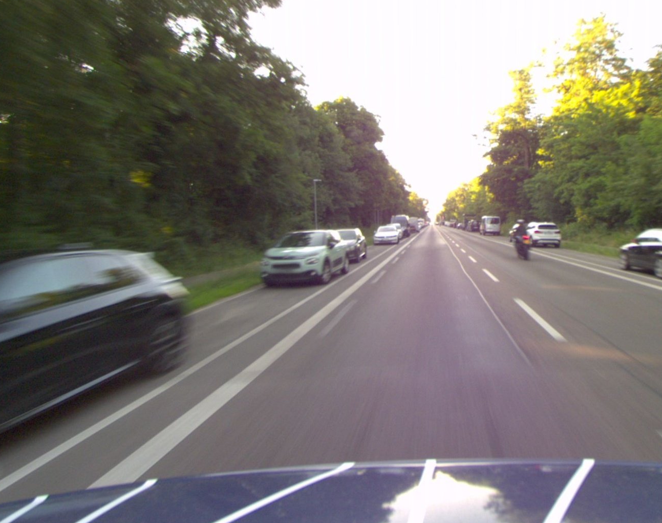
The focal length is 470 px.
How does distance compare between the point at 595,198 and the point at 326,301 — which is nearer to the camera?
the point at 326,301

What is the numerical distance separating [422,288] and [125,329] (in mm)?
7863

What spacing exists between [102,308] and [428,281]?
9424mm

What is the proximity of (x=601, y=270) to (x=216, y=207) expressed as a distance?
818 inches

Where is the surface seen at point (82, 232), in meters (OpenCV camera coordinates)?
(-6.67, -0.87, 14.87)

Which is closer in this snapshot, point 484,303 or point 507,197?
point 484,303

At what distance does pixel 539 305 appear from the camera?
8.61 meters

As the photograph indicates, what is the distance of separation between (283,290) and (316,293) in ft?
5.12

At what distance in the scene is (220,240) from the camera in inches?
1043

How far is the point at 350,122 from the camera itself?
60039mm

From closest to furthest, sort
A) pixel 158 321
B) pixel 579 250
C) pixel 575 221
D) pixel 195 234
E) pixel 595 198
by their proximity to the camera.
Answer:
1. pixel 158 321
2. pixel 195 234
3. pixel 579 250
4. pixel 595 198
5. pixel 575 221

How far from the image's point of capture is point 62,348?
4345mm

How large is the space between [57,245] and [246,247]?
1305 cm

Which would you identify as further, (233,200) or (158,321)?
(233,200)

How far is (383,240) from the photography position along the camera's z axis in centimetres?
3490

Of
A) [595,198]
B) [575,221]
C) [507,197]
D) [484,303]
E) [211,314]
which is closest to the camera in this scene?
[484,303]

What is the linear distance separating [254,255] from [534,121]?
45.8 meters

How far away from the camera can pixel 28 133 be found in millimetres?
20405

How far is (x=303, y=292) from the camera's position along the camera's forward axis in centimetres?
1253

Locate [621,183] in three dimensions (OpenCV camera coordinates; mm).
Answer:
(18824, -4975, 26703)

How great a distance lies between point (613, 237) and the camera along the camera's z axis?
96.0ft

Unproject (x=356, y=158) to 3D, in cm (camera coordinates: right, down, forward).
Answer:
(356, -1306, 5904)

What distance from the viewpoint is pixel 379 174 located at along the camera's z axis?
62.0 meters
